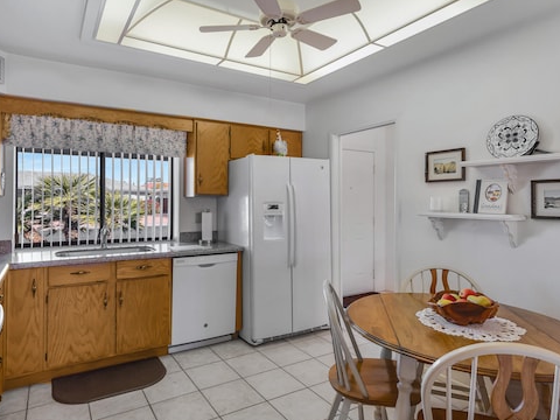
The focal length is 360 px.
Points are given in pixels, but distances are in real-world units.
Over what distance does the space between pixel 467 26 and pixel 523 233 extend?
1.43m

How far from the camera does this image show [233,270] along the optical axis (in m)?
3.41

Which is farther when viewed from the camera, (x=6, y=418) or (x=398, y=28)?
(x=398, y=28)

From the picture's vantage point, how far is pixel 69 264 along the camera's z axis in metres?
2.57

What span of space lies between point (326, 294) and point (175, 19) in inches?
87.2

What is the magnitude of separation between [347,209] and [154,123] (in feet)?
9.07

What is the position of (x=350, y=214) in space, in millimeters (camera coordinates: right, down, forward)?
(940, 52, 4981)

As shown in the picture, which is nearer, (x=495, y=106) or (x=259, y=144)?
(x=495, y=106)

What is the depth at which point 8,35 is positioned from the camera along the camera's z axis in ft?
7.73

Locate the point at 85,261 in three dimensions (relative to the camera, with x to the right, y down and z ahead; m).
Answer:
(-1.50, 0.40, 2.63)

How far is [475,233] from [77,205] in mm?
3375

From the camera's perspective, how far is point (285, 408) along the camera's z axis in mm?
2372

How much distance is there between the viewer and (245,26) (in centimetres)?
201

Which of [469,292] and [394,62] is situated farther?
[394,62]

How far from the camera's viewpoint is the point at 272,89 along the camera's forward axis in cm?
377

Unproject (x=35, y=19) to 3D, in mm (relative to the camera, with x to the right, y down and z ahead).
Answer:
(-1600, -1248, 2168)

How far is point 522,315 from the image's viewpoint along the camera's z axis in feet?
6.62

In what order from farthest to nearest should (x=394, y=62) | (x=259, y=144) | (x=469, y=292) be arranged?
(x=259, y=144) > (x=394, y=62) > (x=469, y=292)

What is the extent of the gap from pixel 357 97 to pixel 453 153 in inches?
48.4

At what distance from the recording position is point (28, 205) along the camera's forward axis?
2990mm

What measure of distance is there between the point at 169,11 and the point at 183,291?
2249 millimetres

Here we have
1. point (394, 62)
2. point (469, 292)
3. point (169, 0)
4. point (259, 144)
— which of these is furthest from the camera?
point (259, 144)

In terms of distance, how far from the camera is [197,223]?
3.84 metres
